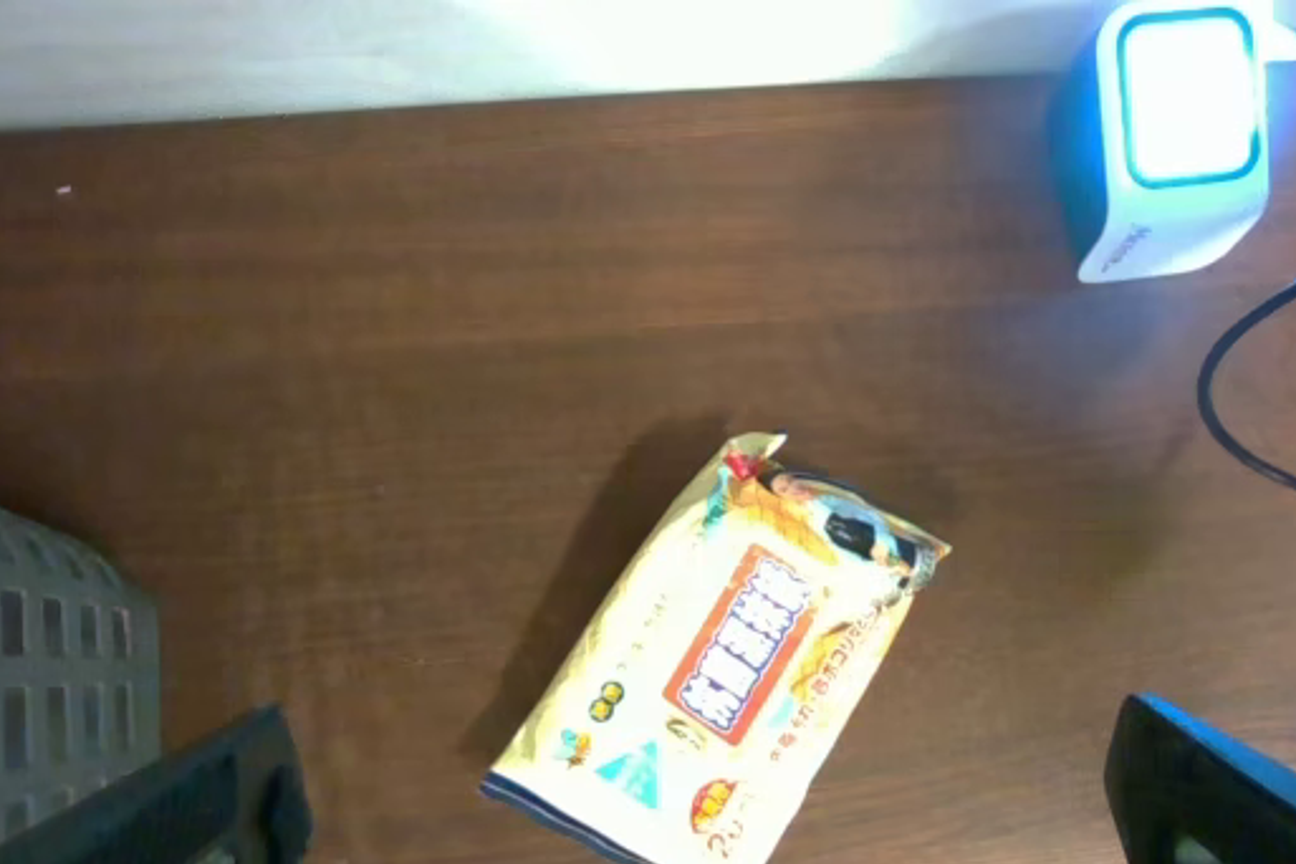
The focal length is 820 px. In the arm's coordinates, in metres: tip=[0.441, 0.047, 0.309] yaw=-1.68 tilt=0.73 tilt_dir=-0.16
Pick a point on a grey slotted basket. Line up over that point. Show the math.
Grey slotted basket: pixel (26, 620)
Spot straight below the gripper: (679, 700)
Gap right in the image ~ -0.245 m
Gap up in the image ~ 0.026 m
Image right, in the arm's axes = (cos(yaw), sin(yaw)) = (cos(-1.68), sin(-1.68)) = (-0.109, -0.994)
Image up, in the arm's axes = (-sin(yaw), cos(yaw)) = (0.994, -0.109)
Move = gap right * image right + gap up * image up = -0.245 * (-0.109, -0.994) + 0.026 * (0.994, -0.109) = (0.053, 0.241) m
New position = tip + move = (0.441, 0.047) + (0.053, 0.241) = (0.494, 0.288) m
Length of the move = sqrt(0.053**2 + 0.241**2) = 0.247 m
Lined up already (within 0.02 m)? 0.247 >= 0.02, so no
